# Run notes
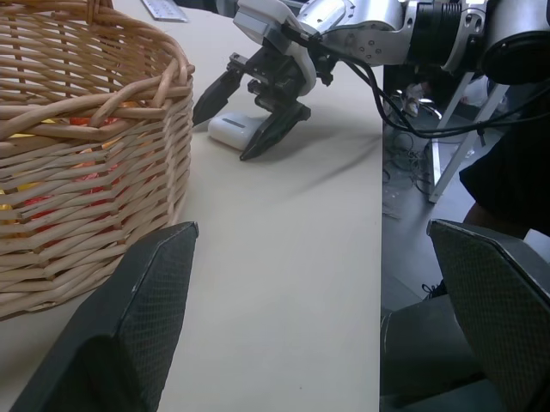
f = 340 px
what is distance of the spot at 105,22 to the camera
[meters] 0.25
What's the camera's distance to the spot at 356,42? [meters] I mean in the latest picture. 0.31
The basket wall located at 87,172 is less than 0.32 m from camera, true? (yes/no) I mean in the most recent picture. yes
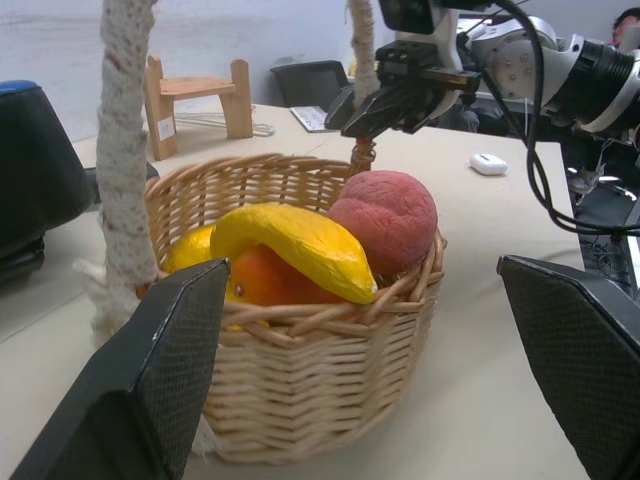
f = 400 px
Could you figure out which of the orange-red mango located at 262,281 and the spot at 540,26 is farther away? spot at 540,26
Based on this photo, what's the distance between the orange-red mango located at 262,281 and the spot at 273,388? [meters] 0.05
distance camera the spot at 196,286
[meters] 0.08
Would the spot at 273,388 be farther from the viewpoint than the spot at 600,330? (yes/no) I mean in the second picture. yes
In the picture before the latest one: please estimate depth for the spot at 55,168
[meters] 0.13
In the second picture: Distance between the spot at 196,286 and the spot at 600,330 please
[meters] 0.07
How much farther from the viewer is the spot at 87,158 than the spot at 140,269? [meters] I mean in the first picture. 0.07
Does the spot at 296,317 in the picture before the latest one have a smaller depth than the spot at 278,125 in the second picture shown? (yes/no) yes
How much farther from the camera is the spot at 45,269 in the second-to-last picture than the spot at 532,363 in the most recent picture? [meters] 0.07
